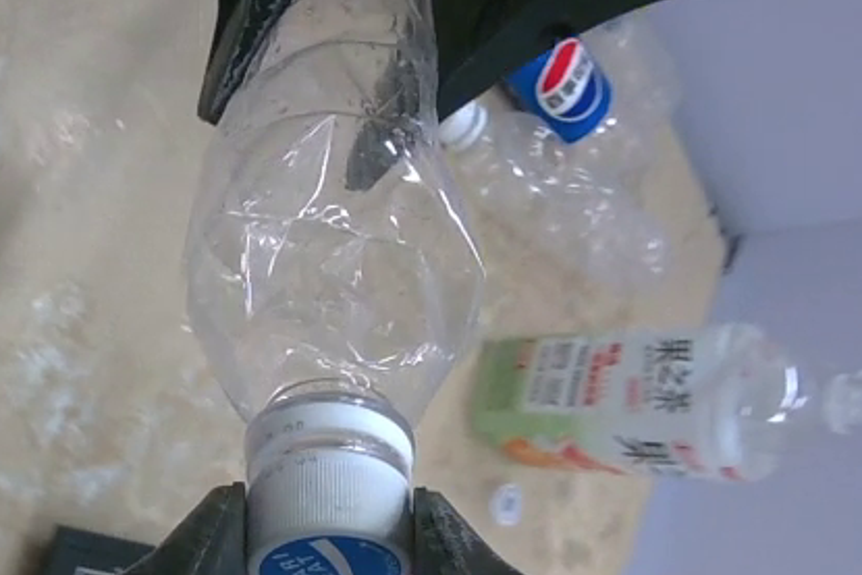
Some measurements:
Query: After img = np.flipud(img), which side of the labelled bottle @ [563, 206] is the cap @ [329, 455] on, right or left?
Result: Left
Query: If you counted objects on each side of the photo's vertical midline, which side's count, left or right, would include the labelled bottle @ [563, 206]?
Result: Right
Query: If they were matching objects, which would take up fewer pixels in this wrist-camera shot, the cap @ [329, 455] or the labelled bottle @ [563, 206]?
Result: The labelled bottle
